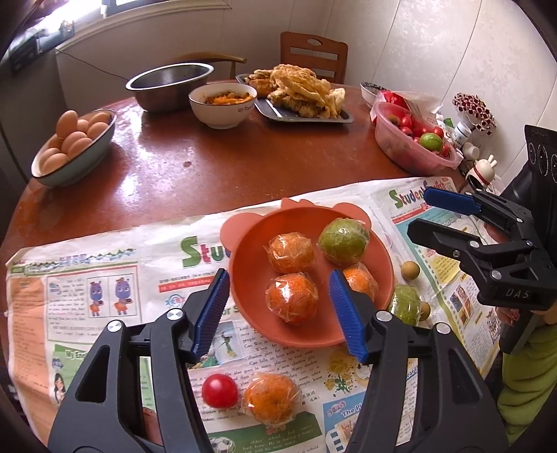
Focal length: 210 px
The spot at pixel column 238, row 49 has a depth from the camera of 0.857 m.
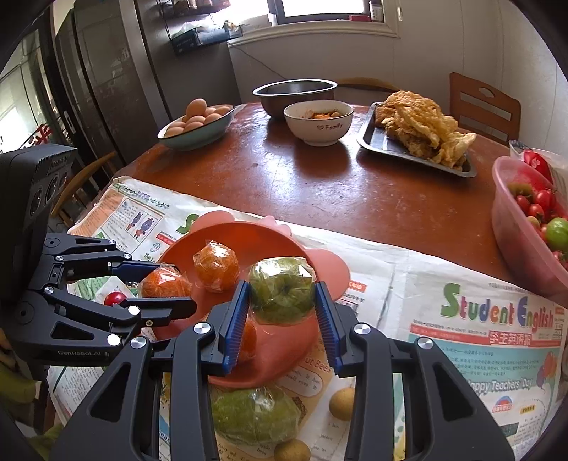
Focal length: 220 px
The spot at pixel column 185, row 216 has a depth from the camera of 0.254 m.
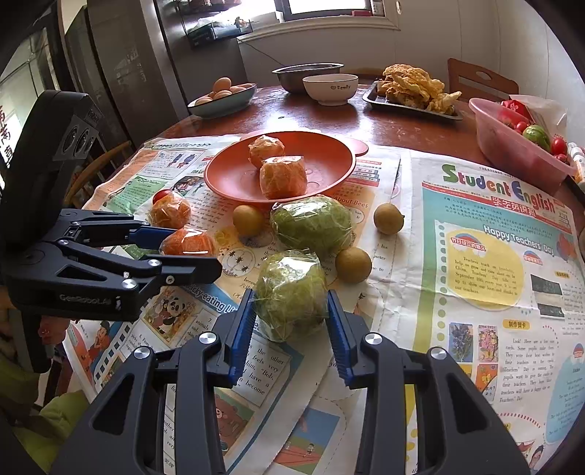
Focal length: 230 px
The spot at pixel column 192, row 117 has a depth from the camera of 0.539 m.
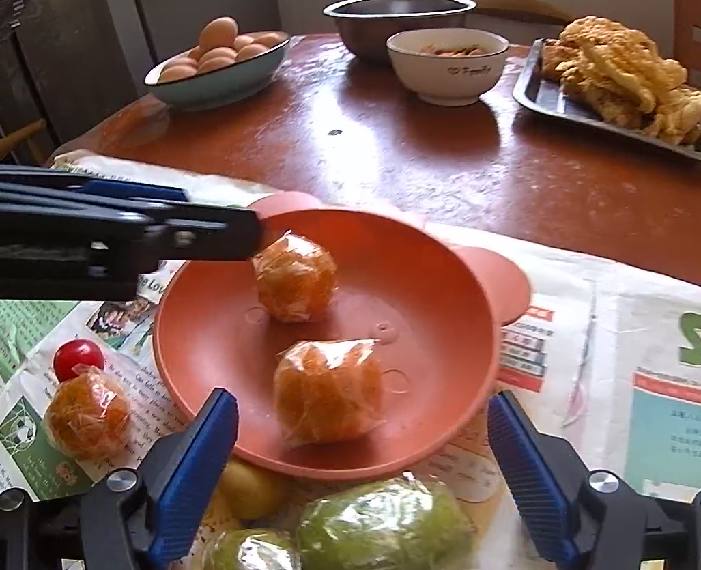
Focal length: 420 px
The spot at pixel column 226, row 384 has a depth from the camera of 0.179 m.
